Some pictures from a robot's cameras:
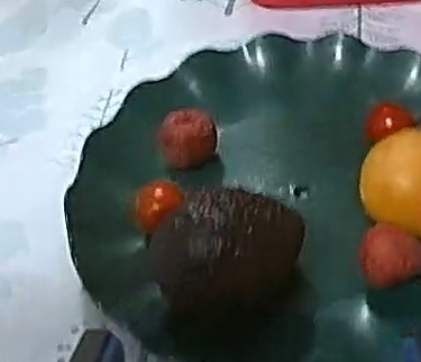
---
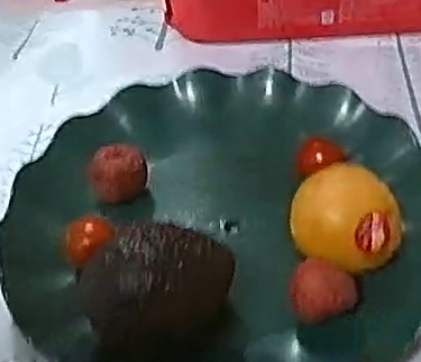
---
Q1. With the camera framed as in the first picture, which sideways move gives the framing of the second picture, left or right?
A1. right

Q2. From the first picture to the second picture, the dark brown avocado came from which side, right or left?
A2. right

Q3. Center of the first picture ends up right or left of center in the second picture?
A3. left

